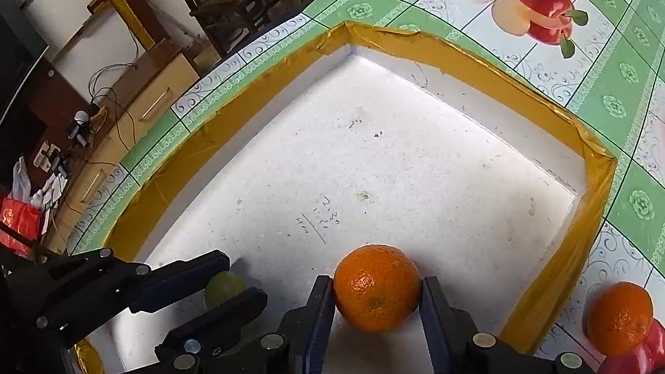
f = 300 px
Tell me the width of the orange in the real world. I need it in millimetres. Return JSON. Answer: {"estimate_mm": 35}
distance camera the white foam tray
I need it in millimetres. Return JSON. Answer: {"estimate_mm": 162}
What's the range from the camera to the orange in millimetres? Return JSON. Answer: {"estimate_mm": 109}
